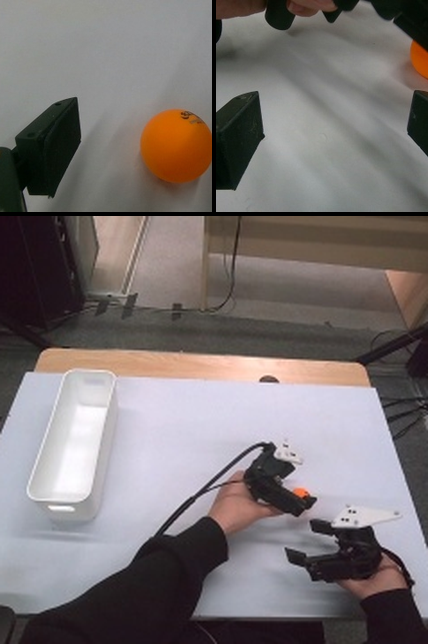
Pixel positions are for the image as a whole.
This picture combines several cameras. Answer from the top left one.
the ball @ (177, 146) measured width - 4 cm.
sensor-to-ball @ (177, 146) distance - 9 cm.
